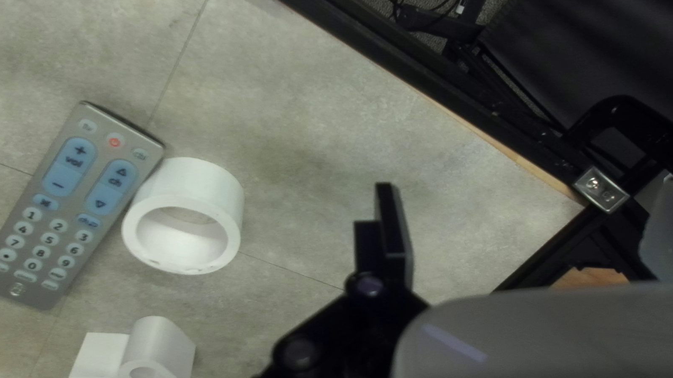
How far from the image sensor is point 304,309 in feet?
1.223

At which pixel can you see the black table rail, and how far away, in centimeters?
[353, 39], 24.6 centimeters

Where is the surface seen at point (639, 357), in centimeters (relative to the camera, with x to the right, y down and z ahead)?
(4.6, 2.6, 6.7)

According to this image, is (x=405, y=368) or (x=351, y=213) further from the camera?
(x=351, y=213)

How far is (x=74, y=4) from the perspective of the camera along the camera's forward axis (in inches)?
8.89

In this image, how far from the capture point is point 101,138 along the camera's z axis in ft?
0.818

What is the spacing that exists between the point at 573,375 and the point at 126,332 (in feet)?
1.237

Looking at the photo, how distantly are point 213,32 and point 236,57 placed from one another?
17 millimetres

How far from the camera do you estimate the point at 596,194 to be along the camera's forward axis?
1.027 feet

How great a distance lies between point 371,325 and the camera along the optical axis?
98 millimetres

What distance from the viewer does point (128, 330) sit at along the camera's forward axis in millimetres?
370

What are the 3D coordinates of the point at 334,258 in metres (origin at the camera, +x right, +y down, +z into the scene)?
(-0.001, 0.052, 0.342)

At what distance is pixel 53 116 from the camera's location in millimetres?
259

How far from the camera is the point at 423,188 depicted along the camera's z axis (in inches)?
12.22

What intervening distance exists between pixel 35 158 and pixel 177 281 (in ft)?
0.409

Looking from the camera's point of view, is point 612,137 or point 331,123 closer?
point 331,123

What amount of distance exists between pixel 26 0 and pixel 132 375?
258 mm

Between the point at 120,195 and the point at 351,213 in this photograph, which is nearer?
the point at 120,195
